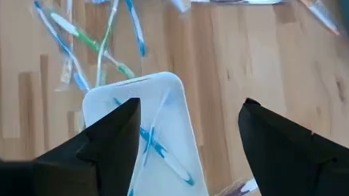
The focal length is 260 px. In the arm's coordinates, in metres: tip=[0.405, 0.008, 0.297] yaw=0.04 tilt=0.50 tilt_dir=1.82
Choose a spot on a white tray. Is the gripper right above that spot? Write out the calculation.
White tray: at (173, 91)
Going straight down, the gripper lands at: (194, 102)
Error right in the picture ≈ -0.032 m
Error up in the picture ≈ 0.016 m
Picture right, in the arm's axes = (cos(yaw), sin(yaw)) = (cos(0.04), sin(0.04)) = (0.999, 0.040)
Picture up, in the arm's axes = (-sin(yaw), cos(yaw)) = (-0.040, 0.999)
Move = error right × picture right + error up × picture up = -0.032 × (0.999, 0.040) + 0.016 × (-0.040, 0.999) = (-0.033, 0.015) m
Goal = tip + move = (0.405, 0.008) + (-0.033, 0.015) = (0.372, 0.023) m
Length of the move = √((-0.033)² + 0.015²) = 0.036 m
Lined up (within 0.02 m)? 0.036 ≥ 0.02, so no
